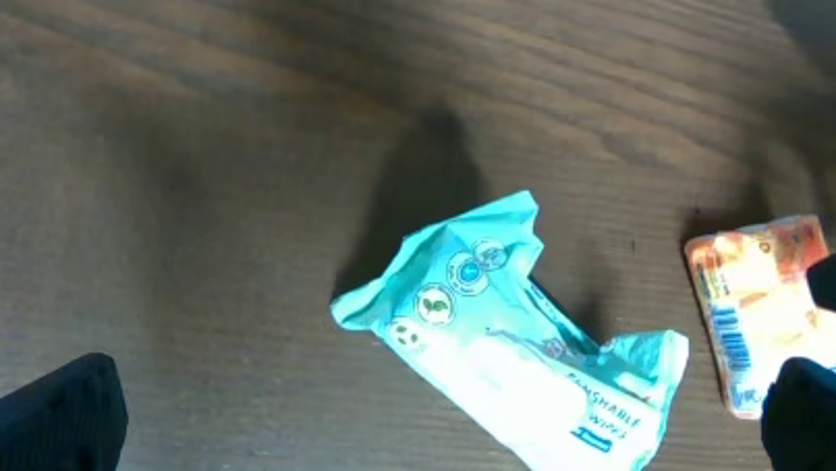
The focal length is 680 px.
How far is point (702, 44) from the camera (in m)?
0.33
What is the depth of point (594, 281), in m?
0.28
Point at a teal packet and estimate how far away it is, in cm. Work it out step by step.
Pixel: (567, 395)
Endpoints: (408, 237), (659, 442)
Span in pixels = √((659 − 408)² + (442 − 237)²) = 324 px
Real span ≈ 10.6 cm
Depth = focal length × real span ÷ span in pixels = 680 × 10.6 ÷ 324 = 22.2 cm
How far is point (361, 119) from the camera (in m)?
0.26
